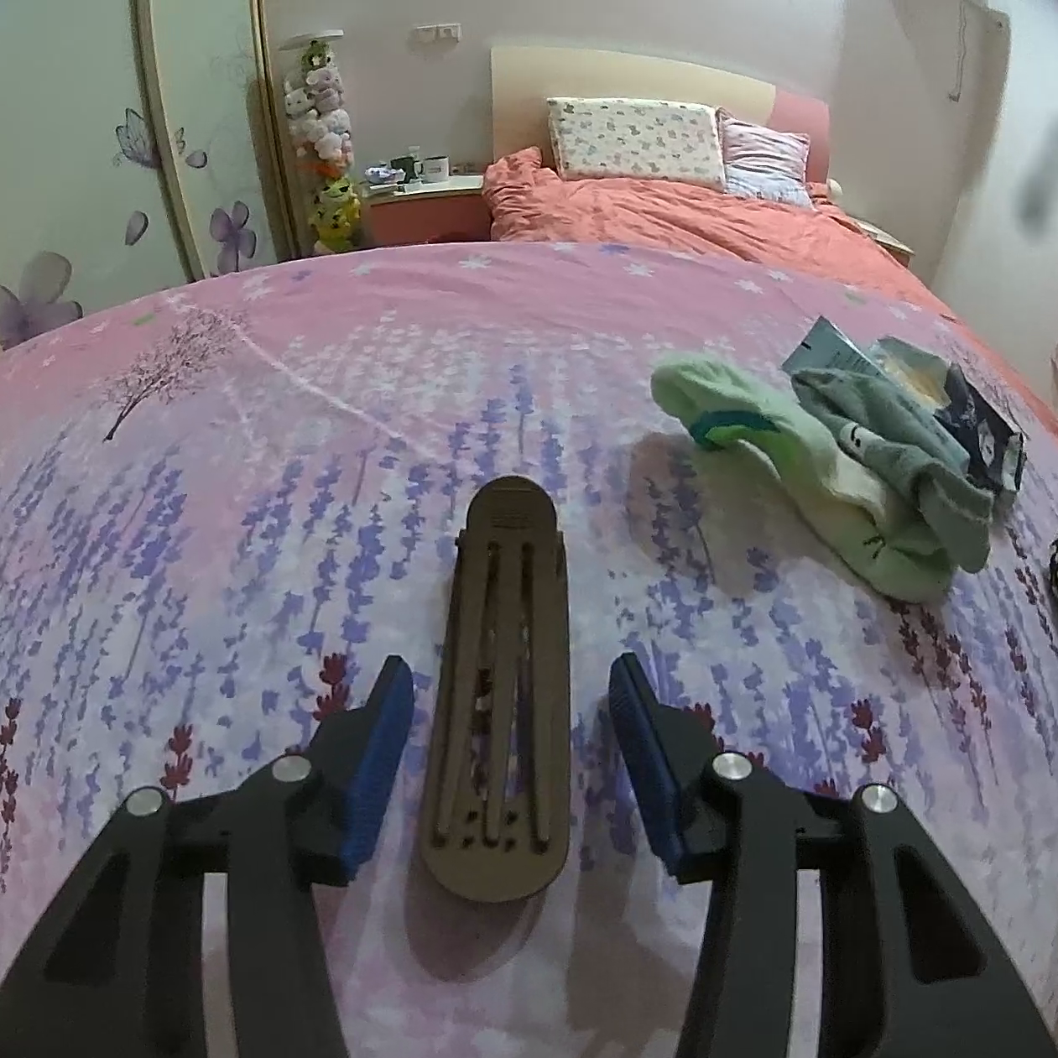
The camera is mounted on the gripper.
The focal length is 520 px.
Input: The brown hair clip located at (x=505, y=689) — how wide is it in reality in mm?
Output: About 32 millimetres
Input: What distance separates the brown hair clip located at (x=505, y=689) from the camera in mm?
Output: About 119 millimetres
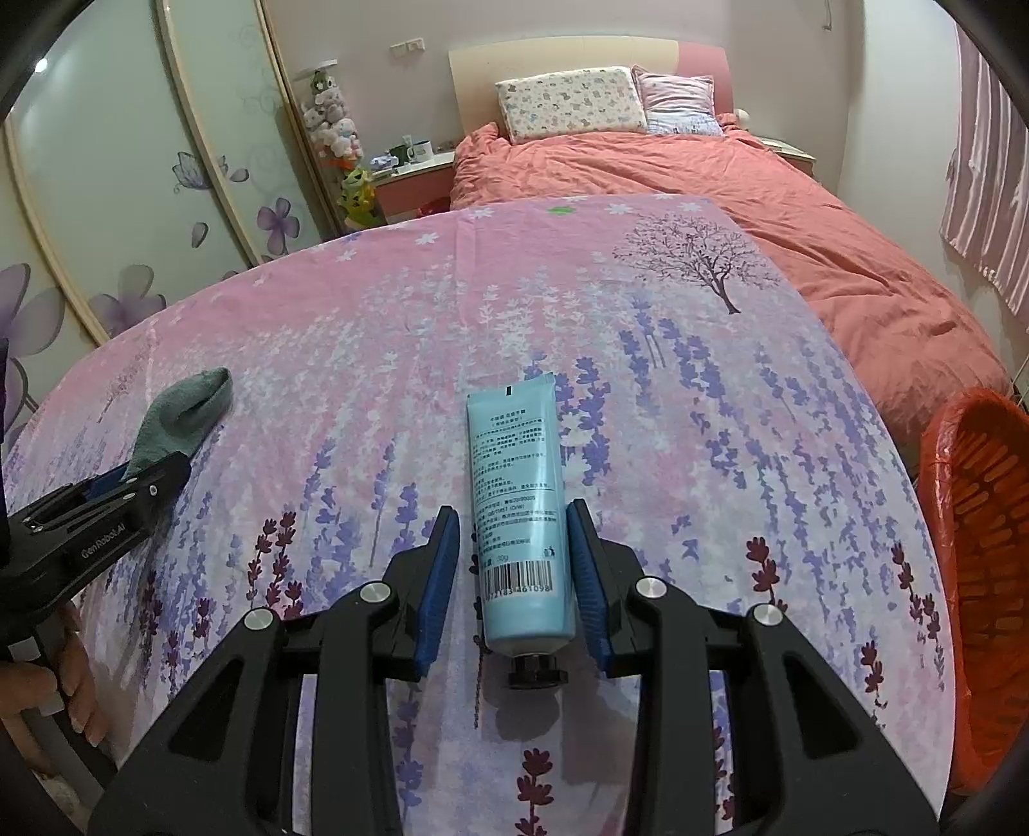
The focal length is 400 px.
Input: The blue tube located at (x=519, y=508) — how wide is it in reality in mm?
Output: About 28 millimetres
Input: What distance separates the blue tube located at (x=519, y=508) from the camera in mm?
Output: About 113 millimetres
